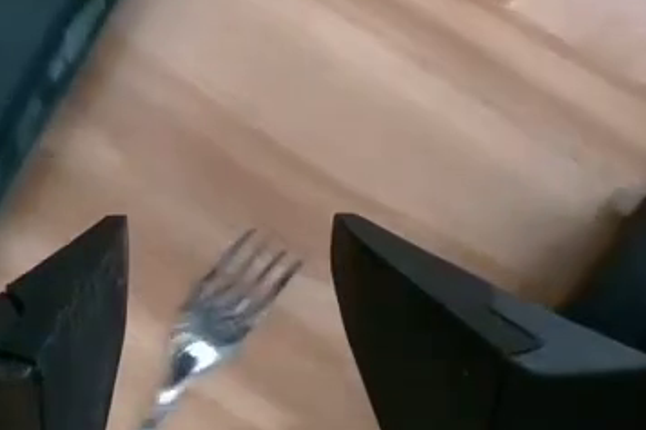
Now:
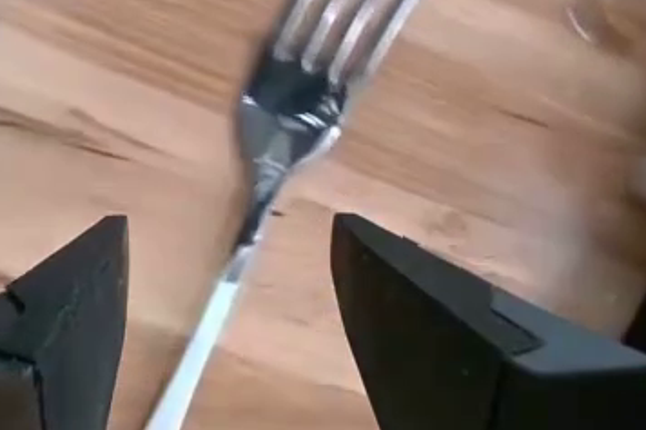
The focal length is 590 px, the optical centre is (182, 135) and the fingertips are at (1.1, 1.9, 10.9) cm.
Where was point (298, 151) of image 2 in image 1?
[207, 357]
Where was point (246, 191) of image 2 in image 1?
[170, 373]
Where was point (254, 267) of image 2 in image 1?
[168, 422]
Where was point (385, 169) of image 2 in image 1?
[258, 386]
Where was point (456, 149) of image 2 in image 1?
[306, 385]
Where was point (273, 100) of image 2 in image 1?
[197, 320]
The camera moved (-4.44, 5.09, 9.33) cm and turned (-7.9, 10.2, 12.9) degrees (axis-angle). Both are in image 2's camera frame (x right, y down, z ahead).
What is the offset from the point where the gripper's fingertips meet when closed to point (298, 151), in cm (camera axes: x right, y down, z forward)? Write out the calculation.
Same point in image 1: (207, 357)
Lens distortion: small
Corrected for the turn = (207, 357) rotated by (7.9, -10.2, -12.9) degrees = (142, 270)
Parallax in x = 142 − 298 = -156 px
Pixels from centre = 142 − 182 = -40 px
Depth = (focal length × move right − pixels from centre × move ahead) / parallax = (590 × (-4.44) − (-40) × 9.33) / (-156) = (-2619.6 − (-373.2)) / (-156) = -2246.4 / (-156) = 14.4 cm
Right of the camera = (x − centre x) × depth / focal length = (298 − 182) × 14.4 / 590 = 2.8 cm
Down from the camera = (y − centre y) × depth / focal length = (151 − 135) × 14.4 / 590 = 0.4 cm
Offset = (right, down, depth) − fingertips = (2.8, 0.4, 14.4) − (1.1, 1.9, 10.9) = (1.7, -1.5, 3.5) cm
Between the fingers? no
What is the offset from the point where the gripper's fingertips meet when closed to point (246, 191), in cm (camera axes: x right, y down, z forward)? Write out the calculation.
Same point in image 1: (170, 373)
Lens distortion: small
Corrected for the turn = (170, 373) rotated by (7.9, -10.2, -12.9) degrees = (110, 294)
Parallax in x = 110 − 246 = -136 px
Pixels from centre = 110 − 182 = -72 px
Depth = (focal length × move right − pixels from centre × move ahead) / parallax = (590 × (-4.44) − (-72) × 9.33) / (-136) = (-2619.6 − (-671.76)) / (-136) = -1947.84 / (-136) = 14.3 cm
Right of the camera = (x − centre x) × depth / focal length = (246 − 182) × 14.3 / 590 = 1.6 cm
Down from the camera = (y − centre y) × depth / focal length = (191 − 135) × 14.3 / 590 = 1.4 cm
Offset = (right, down, depth) − fingertips = (1.6, 1.4, 14.3) − (1.1, 1.9, 10.9) = (0.5, -0.5, 3.4) cm
Between the fingers? no
